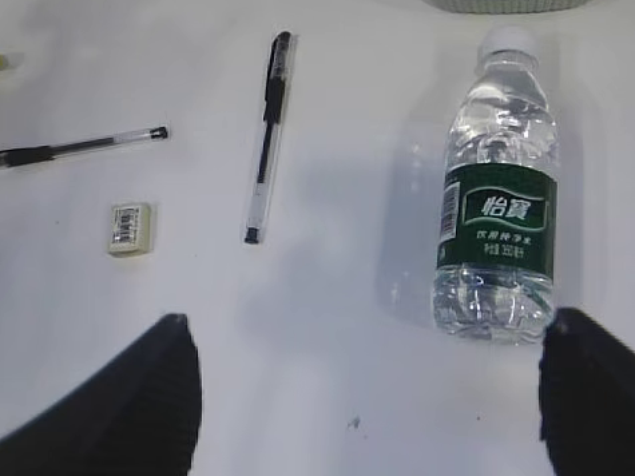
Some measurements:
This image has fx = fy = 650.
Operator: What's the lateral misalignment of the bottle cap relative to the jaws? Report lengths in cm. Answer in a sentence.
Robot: Taken left-right from the claw, the bottle cap is located 8.5 cm right.
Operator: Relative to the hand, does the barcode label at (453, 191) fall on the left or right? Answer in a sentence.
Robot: To grasp the barcode label at (453, 191), the jaws have to slide right.
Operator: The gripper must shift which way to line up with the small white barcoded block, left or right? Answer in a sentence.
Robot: The small white barcoded block is positioned to the gripper's left.
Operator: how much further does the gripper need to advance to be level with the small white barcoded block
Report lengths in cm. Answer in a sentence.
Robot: The approach-axis offset between the TCP and the small white barcoded block is 27.5 cm.
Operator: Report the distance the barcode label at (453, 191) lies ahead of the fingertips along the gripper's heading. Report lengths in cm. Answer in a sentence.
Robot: Along the tool axis, the barcode label at (453, 191) sits beyond the tool tip by 20.9 cm.
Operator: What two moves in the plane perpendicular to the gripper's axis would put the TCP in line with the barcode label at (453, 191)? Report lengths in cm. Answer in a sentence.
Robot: The sideways and vertical offset from the gripper's axis to the barcode label at (453, 191) is 5.0 cm right and 6.7 cm down.
